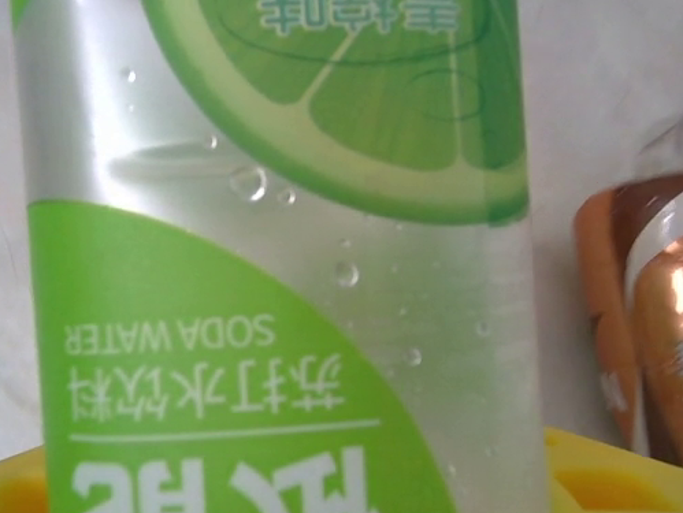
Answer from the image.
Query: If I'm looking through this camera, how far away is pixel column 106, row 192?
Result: 4.7 cm
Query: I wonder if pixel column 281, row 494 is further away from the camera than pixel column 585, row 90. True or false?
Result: false
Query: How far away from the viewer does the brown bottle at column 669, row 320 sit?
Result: 17.2 cm
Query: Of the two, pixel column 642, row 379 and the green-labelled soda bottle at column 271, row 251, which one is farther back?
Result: pixel column 642, row 379
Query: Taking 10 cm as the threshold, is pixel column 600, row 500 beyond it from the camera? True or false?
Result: false
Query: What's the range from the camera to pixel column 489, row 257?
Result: 5.4 cm
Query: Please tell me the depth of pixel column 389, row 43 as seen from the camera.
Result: 5.0 cm
